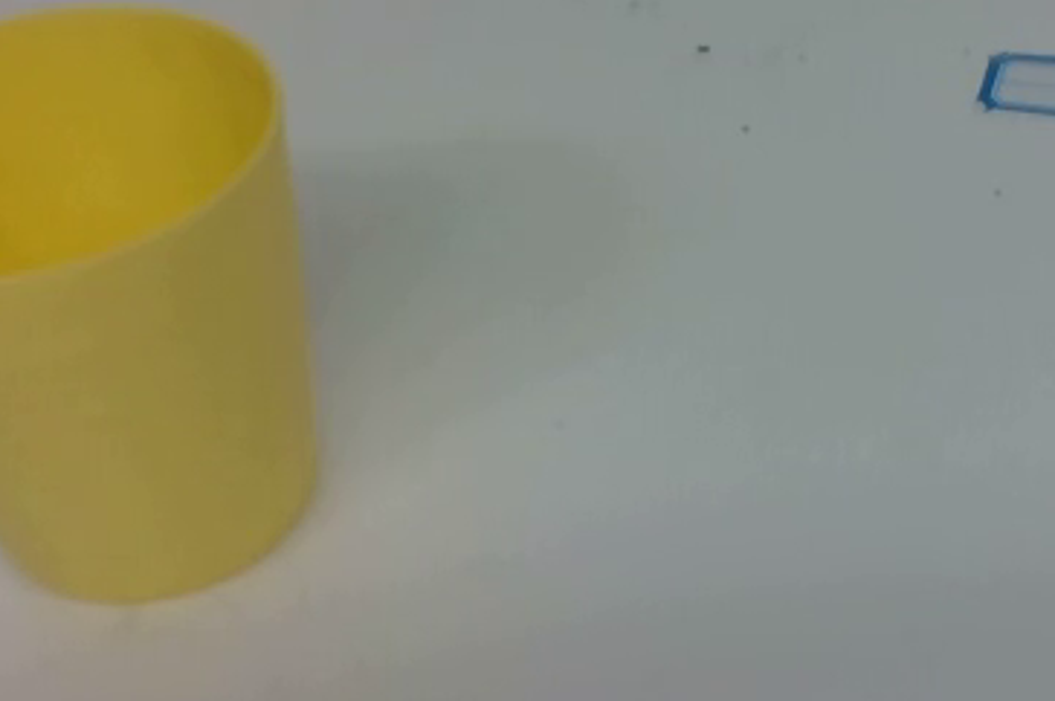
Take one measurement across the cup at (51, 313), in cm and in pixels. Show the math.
Actual size ≈ 10.6 cm
Edges: (12, 18), (89, 598)
Size in pixels = √((89 - 12)² + (598 - 18)²) = 585 px
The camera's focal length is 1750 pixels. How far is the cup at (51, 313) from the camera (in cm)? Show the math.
Distance from the camera = focal length × actual size / size in pixels = 1750 × 10.6 / 585 = 31.7 cm
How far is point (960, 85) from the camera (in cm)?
43.1
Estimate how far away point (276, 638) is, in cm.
31.8
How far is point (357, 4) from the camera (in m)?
0.474
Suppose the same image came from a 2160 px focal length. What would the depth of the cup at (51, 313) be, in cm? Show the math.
Distance from the camera = focal length × actual size / size in pixels = 2160 × 10.6 / 585 = 39.1 cm
